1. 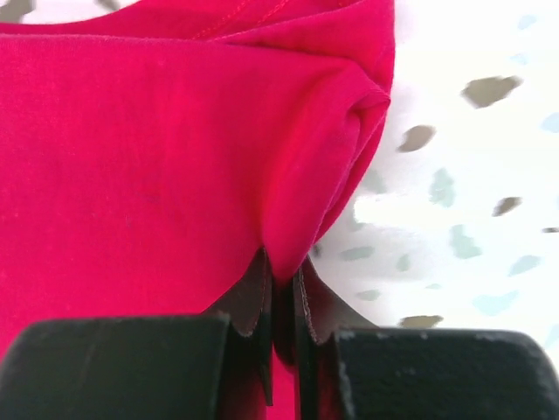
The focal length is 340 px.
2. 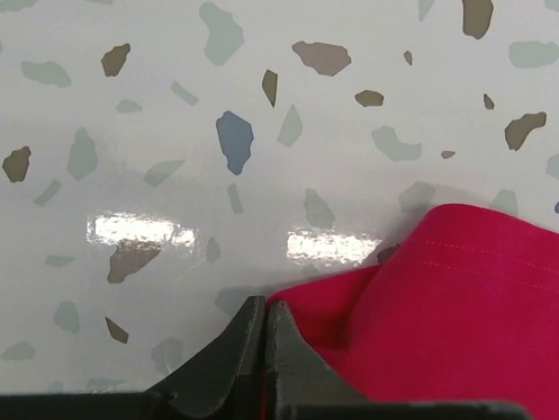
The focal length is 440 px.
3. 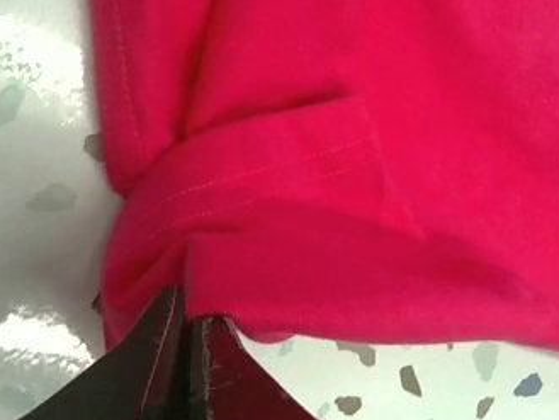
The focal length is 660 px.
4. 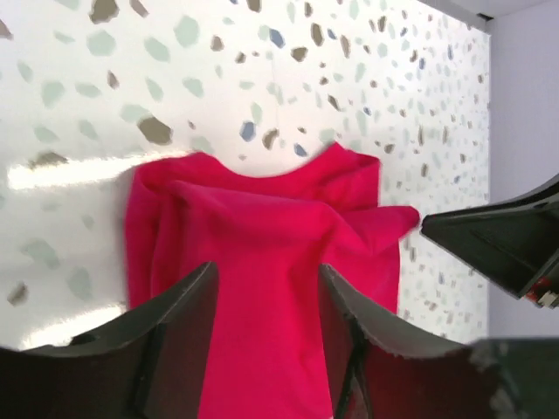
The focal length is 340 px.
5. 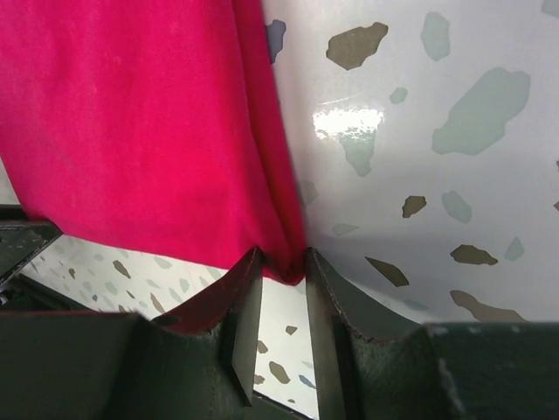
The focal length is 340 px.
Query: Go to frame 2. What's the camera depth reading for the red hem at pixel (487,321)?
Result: 14.9 centimeters
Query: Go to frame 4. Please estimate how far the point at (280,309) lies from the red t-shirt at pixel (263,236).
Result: 6.4 centimeters
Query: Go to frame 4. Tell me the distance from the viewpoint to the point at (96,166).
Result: 19.0 centimeters
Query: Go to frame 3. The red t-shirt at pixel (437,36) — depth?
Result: 23.5 centimeters
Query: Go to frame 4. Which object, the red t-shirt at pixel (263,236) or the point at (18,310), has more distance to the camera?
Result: the red t-shirt at pixel (263,236)
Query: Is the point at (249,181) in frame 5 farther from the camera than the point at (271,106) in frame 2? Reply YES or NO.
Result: NO
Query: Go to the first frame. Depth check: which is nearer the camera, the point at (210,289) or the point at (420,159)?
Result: the point at (420,159)
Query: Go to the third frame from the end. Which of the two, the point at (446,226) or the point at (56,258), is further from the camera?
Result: the point at (446,226)
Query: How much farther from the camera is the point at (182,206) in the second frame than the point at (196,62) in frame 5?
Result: 3.9 centimeters
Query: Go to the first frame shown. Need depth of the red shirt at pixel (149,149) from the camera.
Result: 13.7 centimeters
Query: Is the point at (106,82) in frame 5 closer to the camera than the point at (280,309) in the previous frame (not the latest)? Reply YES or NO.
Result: YES
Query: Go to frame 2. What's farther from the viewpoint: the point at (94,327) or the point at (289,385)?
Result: the point at (94,327)
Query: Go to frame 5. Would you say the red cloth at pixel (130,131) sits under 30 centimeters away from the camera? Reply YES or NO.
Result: YES
